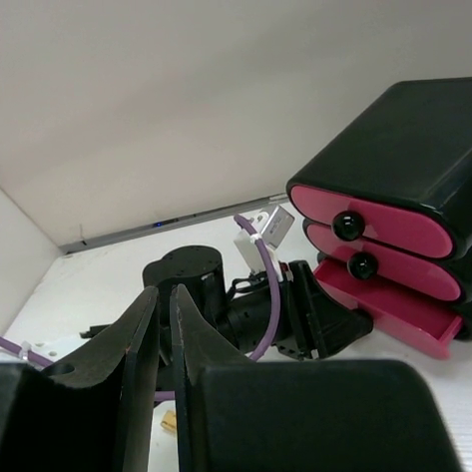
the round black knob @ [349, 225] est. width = 2.9 cm.
